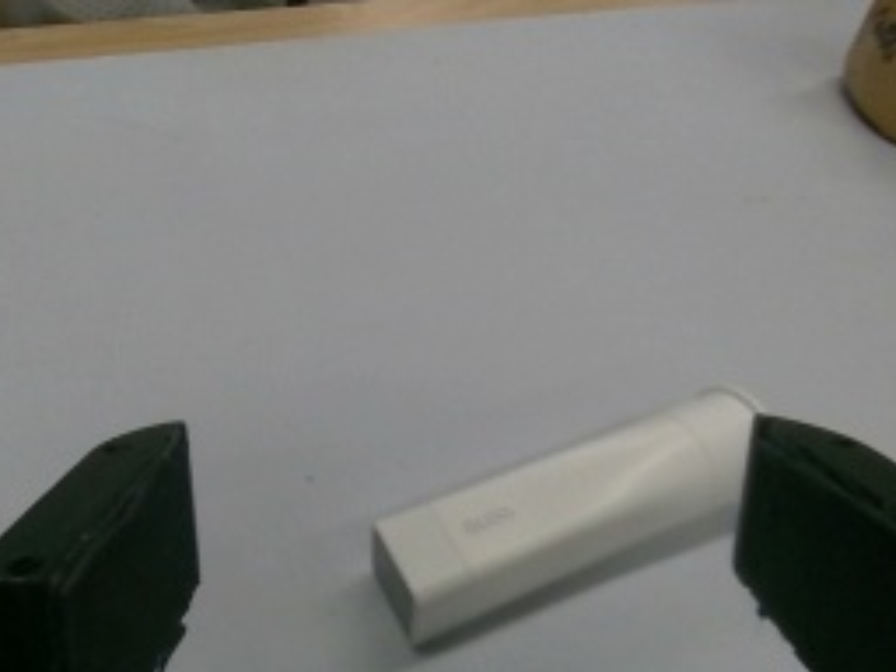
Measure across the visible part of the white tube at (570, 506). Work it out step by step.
Real size ≈ 2.4 cm
Edges: (551, 456), (593, 564)
Size in the image = √((593 - 551)² + (564 - 456)²) = 116 px
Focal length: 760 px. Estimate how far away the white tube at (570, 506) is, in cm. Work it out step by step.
Distance from the camera = focal length × real size / size in the image = 760 × 2.4 / 116 = 15.7 cm
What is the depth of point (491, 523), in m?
0.149
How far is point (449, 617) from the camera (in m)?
0.147
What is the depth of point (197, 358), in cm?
20.3
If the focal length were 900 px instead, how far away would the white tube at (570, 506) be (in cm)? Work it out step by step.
Distance from the camera = focal length × real size / size in the image = 900 × 2.4 / 116 = 18.6 cm
